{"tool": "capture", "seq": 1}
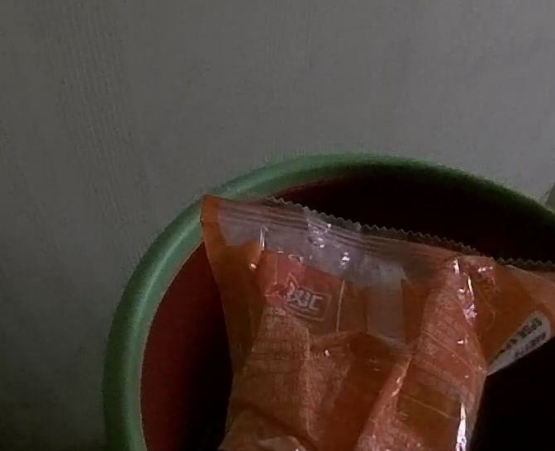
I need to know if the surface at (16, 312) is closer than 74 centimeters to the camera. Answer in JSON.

{"estimate": true}

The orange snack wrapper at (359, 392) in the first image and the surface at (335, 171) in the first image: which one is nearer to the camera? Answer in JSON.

{"estimate": "orange snack wrapper at (359, 392) in the first image"}

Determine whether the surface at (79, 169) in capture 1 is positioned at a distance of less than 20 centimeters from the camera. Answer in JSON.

{"estimate": false}

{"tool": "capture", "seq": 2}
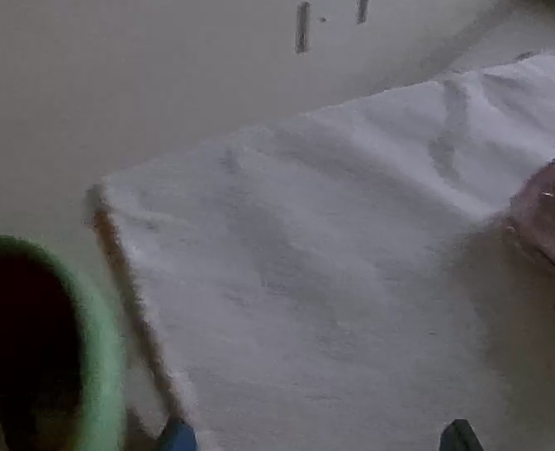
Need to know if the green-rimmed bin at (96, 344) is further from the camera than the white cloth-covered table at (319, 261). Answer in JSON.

{"estimate": false}

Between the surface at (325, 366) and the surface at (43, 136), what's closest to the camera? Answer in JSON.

{"estimate": "surface at (325, 366)"}

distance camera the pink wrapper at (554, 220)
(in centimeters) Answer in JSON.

{"estimate_cm": 28.3}

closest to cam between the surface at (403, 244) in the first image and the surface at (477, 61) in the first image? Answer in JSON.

{"estimate": "surface at (403, 244) in the first image"}

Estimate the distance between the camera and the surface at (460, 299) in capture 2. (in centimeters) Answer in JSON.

{"estimate_cm": 28.3}

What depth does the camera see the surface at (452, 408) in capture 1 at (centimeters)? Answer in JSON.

{"estimate_cm": 8.8}

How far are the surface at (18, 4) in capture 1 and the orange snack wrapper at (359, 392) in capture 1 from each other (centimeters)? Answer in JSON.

{"estimate_cm": 23.1}

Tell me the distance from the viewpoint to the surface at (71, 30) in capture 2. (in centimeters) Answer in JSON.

{"estimate_cm": 42.6}

